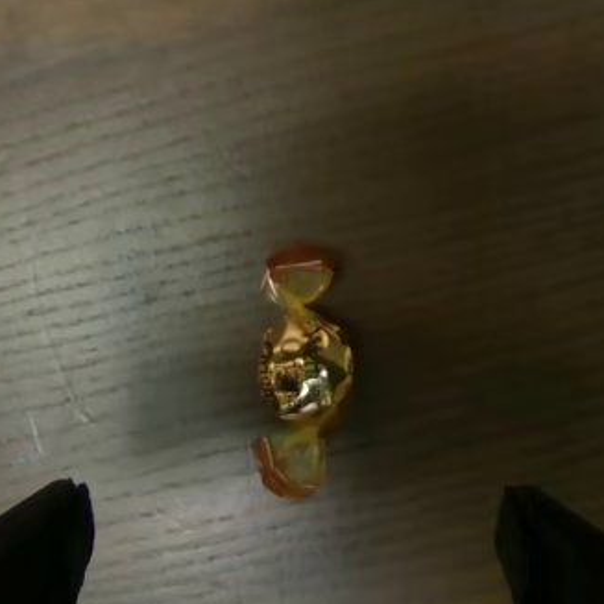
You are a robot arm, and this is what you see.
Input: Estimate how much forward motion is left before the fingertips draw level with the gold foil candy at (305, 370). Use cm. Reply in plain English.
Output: Still 3.8 centimetres.
